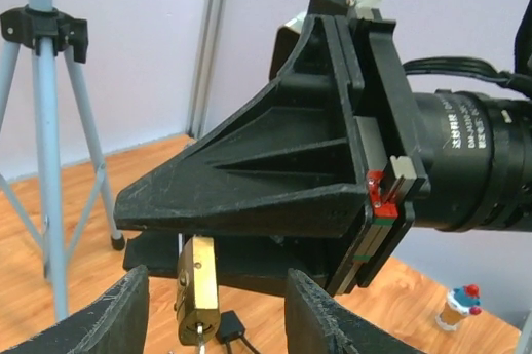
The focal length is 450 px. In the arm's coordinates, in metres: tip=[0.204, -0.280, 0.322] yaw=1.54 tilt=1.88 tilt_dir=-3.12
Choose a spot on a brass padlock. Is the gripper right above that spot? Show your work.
Brass padlock: at (196, 305)
Where the gripper would land: (217, 278)
Error right in the picture ≈ -0.006 m
Error up in the picture ≈ -0.019 m
Picture right, in the arm's axes = (cos(yaw), sin(yaw)) = (cos(1.54), sin(1.54)) = (0.031, 1.000)
Picture up, in the arm's axes = (-sin(yaw), cos(yaw)) = (-1.000, 0.031)
Move = error right × picture right + error up × picture up = -0.006 × (0.031, 1.000) + (-0.019) × (-1.000, 0.031) = (0.019, -0.007) m
Target = tip + move = (0.204, -0.280) + (0.019, -0.007) = (0.223, -0.287) m
Length of the move = √(0.019² + (-0.007)²) = 0.02025 m
Lined up (within 0.02 m)? 0.02025 ≥ 0.02, so no
